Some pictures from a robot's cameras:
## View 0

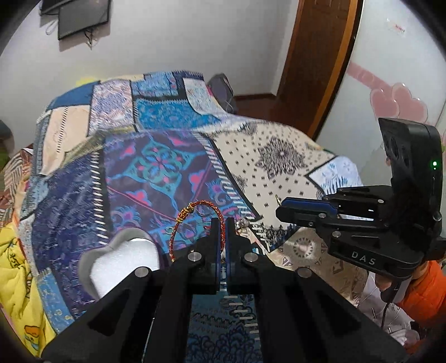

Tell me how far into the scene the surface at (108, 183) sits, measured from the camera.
Approx. 8.5 inches.

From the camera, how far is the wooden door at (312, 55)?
Approx. 51.4 inches.

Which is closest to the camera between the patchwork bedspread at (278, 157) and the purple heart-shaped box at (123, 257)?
The purple heart-shaped box.

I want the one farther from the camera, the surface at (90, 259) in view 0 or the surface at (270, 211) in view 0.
The surface at (270, 211) in view 0.

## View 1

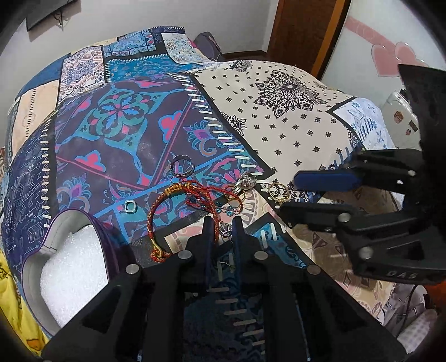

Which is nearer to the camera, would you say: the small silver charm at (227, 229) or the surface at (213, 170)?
The small silver charm at (227, 229).

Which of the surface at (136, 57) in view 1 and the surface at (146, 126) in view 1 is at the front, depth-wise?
The surface at (146, 126) in view 1.

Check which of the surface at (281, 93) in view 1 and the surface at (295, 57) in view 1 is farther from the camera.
The surface at (295, 57) in view 1.

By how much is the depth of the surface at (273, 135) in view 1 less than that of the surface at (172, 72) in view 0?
18.0 inches.

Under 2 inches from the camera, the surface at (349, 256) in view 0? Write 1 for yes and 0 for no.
0

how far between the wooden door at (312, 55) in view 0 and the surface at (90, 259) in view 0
Approx. 84.5 inches.

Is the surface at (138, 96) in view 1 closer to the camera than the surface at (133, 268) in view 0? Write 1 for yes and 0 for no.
0

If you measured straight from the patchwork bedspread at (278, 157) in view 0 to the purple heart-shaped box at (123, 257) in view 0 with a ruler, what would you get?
Approx. 11.3 inches.

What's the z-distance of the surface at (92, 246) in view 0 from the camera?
Approx. 6.2 inches.

